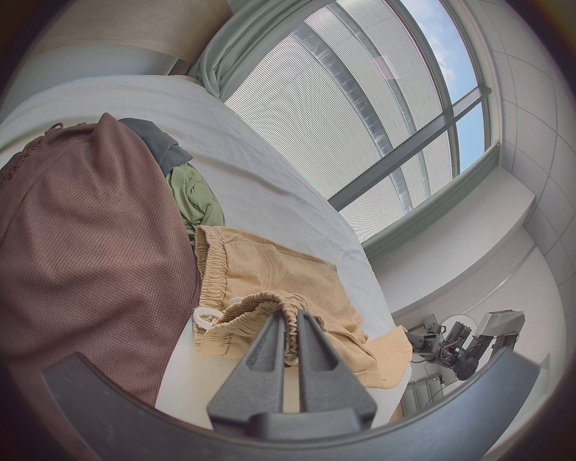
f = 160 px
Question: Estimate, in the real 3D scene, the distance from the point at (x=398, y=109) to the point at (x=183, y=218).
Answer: Looks like 1.677 metres.

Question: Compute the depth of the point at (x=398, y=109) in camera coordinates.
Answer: Around 0.939 metres.

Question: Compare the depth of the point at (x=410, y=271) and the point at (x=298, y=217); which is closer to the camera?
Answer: Closer: the point at (x=298, y=217)

